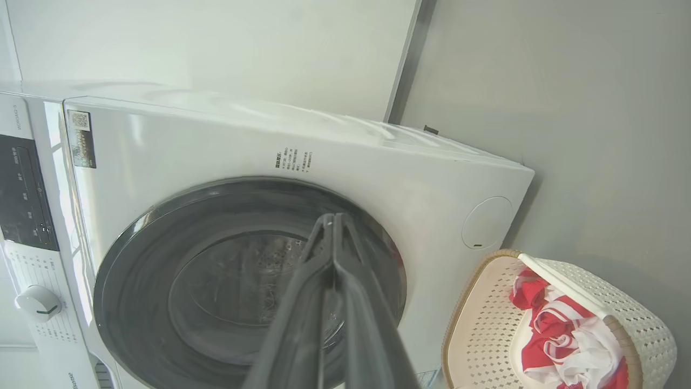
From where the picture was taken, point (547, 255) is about 48.5 cm away.
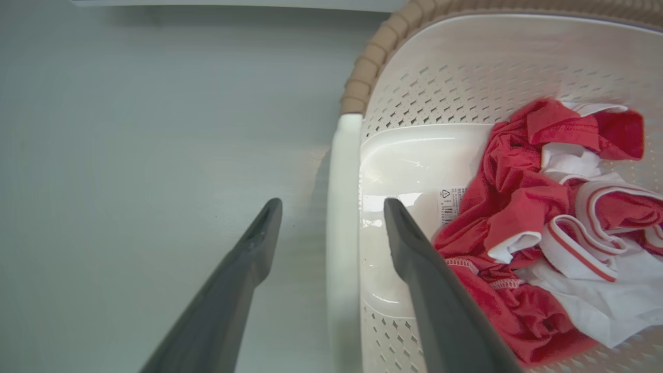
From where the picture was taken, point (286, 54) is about 23.9 cm away.
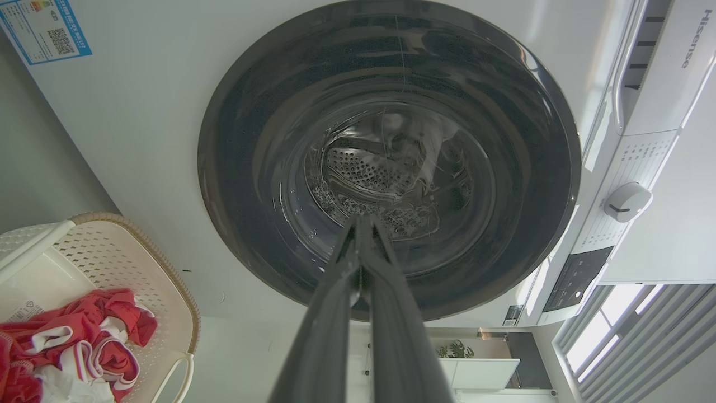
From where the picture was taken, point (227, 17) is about 28.8 cm away.
